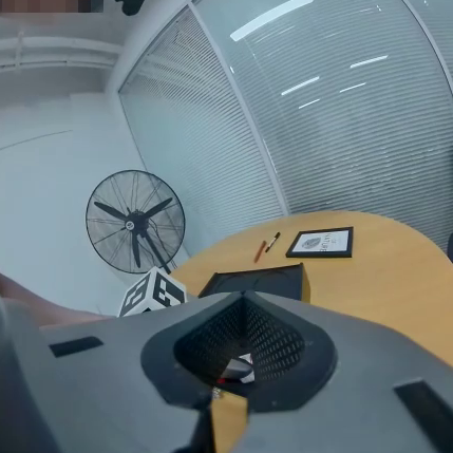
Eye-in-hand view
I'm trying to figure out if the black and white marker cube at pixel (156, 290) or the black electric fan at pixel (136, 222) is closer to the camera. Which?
The black and white marker cube is the nearer one.
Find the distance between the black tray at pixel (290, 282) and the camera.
Roughly 303 mm from the viewpoint.
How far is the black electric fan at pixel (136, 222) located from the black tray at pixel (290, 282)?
~1111 mm
